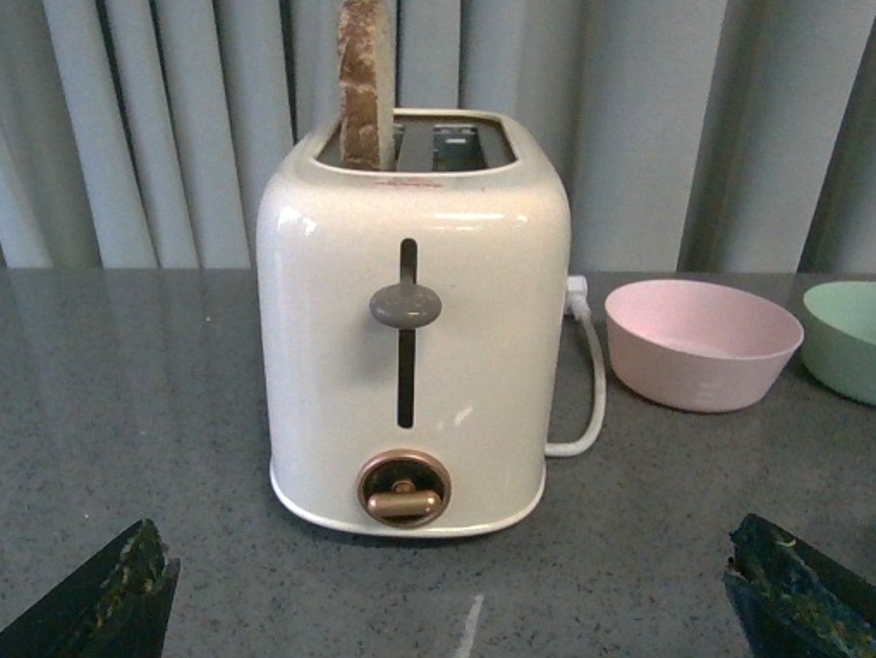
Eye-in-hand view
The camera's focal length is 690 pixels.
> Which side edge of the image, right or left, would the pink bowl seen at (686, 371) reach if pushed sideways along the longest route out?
left
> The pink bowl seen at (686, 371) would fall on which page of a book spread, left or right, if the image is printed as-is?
right
